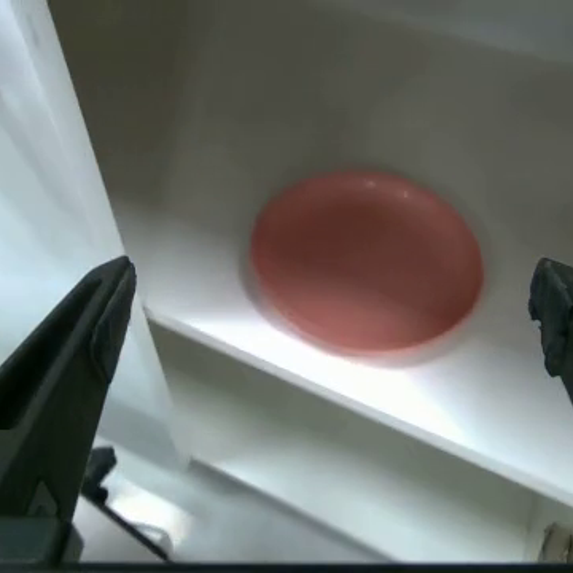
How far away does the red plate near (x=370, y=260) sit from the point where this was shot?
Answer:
14.0 in.
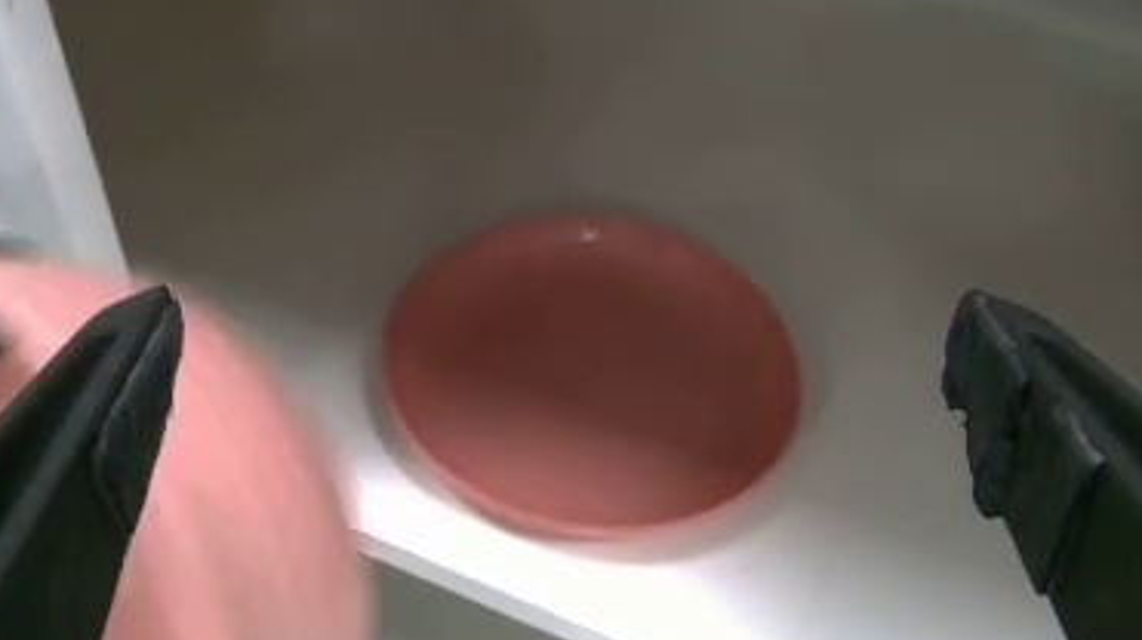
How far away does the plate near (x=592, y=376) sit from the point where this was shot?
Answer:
14.9 in.
